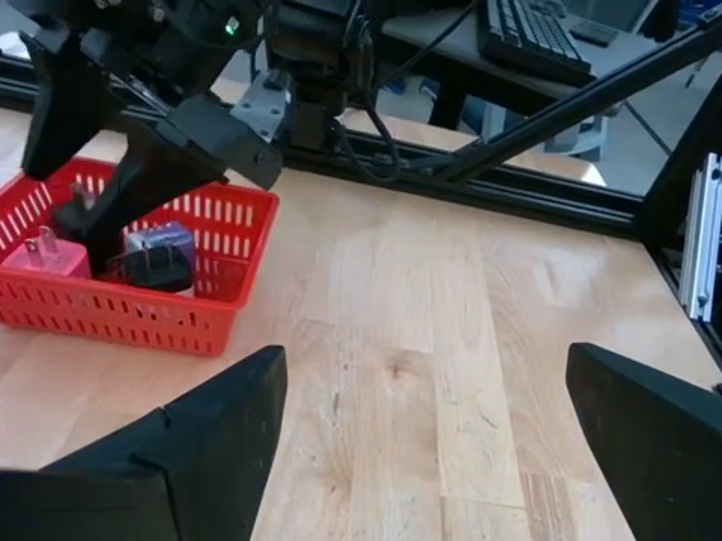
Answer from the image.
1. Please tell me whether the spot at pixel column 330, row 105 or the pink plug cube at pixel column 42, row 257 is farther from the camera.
The spot at pixel column 330, row 105
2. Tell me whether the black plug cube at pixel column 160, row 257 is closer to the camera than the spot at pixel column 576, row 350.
No
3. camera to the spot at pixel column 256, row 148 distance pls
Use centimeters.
About 23.9 centimeters
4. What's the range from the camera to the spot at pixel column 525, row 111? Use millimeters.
About 660 millimeters
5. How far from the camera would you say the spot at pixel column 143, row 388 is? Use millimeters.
About 269 millimeters
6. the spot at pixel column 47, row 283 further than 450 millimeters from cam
No
